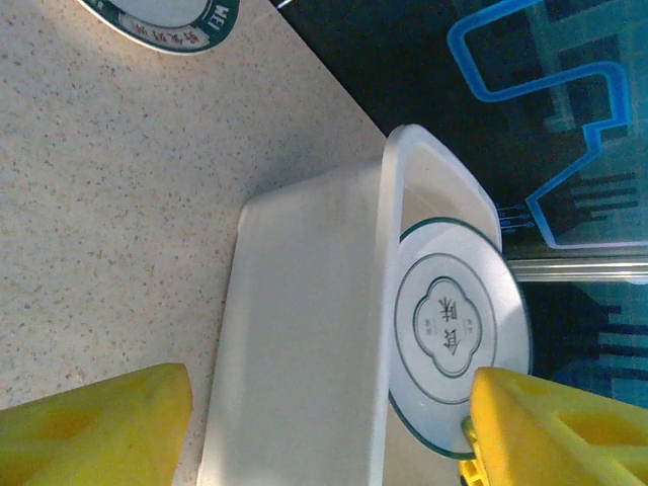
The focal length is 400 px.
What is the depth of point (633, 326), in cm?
76.6
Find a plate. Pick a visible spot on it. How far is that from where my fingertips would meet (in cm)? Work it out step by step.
Where the fingertips would meet: at (329, 387), depth ≈ 9.3 cm
Plate: at (460, 313), depth ≈ 34.1 cm
Ahead = object depth - fingertip depth = 34.1 - 9.3 = 24.8 cm
Right of the fingertips ≈ 11.7 cm
Down from the fingertips ≈ 2.7 cm
Distance = sqrt(ahead^2 + right^2 + down^2) = sqrt(24.8^2 + 11.7^2 + 2.7^2) = 27.6 cm
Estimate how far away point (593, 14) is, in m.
0.378
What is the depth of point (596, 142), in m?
0.531
